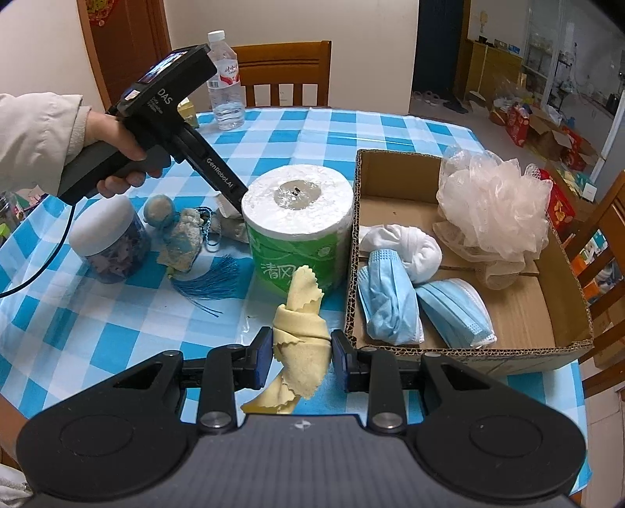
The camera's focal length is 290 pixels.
- What's the camera depth reading for the point at (212, 259)? Give it in centimeters. Use a full sentence.
- From where the picture was taken, the point at (212, 259) is about 33.0 cm away.
- What's the range from the camera to the yellow cloth at pixel (301, 332)? Give it in centimeters. Use a full sentence.
- In camera coordinates, the yellow cloth at pixel (301, 332) has a depth of 13.9 cm.
- What's the camera's distance to the cardboard box at pixel (520, 313)? Give it in centimeters. Use a full sentence.
- The camera is separated from the cardboard box at pixel (520, 313) by 25.1 cm.
